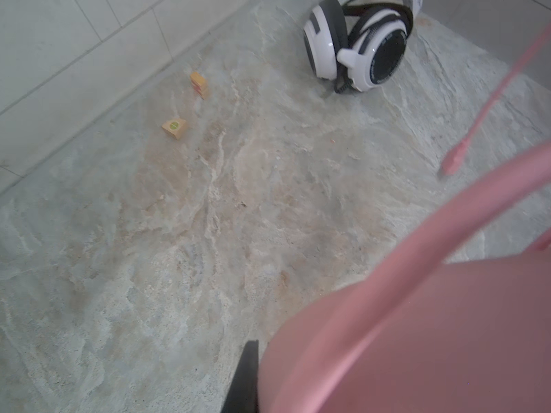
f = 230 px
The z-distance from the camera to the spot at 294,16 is 48.5 centimetres.
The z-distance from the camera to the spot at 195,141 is 38.3 centimetres.
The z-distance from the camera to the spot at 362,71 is 37.2 centimetres.
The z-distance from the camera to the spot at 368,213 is 35.9 centimetres.
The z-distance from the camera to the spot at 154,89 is 41.4 centimetres.
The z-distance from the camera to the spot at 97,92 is 38.6 centimetres.
